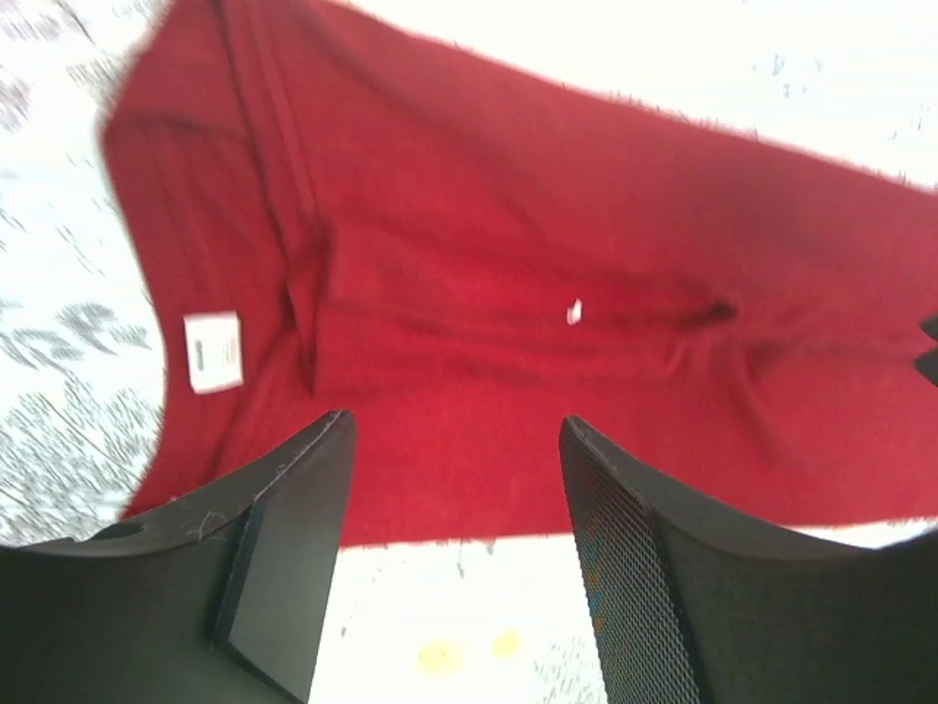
is the gripper's straight-ahead path more than 5 cm wide of the red cloth seen at (x=402, y=204)?
[1] Yes [2] No
Answer:
2
Moving the red cloth seen at (x=402, y=204) toward the white label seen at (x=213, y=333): is that a move to the left or to the right in this view?
[1] right [2] left
Answer:
2
in the picture, is the white label down or up relative to the red cloth seen at (x=402, y=204)?
[1] up [2] down
Answer:
2
Does 15 cm of forward motion overshoot the white label, in terms of where the gripper's fingertips end up?
[1] Yes [2] No
Answer:
1
